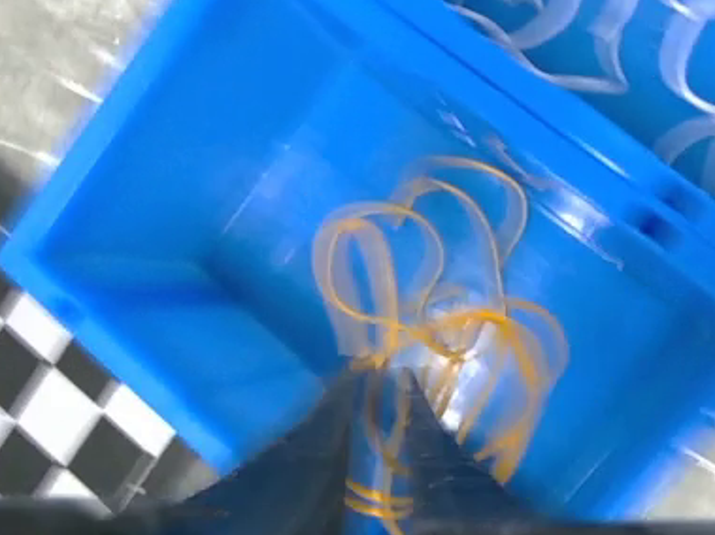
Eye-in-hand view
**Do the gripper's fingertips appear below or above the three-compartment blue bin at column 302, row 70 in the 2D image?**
below

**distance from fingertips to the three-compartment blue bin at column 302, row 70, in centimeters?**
21.0 cm

